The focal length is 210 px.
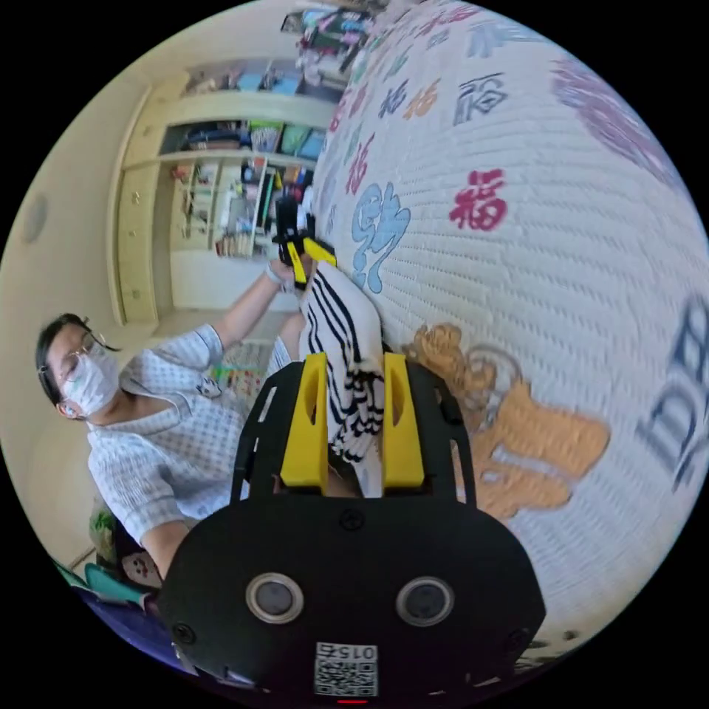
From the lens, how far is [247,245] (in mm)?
2094

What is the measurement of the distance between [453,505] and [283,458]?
2.23 inches

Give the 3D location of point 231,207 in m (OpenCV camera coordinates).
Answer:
(-1.597, -1.973, 1.911)

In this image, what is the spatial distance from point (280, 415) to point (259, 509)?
0.131 feet

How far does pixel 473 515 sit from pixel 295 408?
0.075 m

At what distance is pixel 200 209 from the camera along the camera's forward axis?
5.956 feet

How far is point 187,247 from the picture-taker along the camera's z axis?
2045 mm

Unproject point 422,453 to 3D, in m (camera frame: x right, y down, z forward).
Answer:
(0.023, 0.032, 0.068)

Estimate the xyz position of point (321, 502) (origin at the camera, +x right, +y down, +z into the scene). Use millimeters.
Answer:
(-10, 38, 48)

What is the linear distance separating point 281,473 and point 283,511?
0.017 metres

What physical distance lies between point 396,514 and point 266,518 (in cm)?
3.5

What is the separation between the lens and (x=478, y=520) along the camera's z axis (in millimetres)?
42

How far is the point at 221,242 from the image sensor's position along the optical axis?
201.7 cm

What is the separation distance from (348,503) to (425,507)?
21mm

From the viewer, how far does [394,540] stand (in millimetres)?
40

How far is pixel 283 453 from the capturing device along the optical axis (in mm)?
67

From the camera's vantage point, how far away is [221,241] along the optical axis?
2006mm

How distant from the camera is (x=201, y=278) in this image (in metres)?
2.377
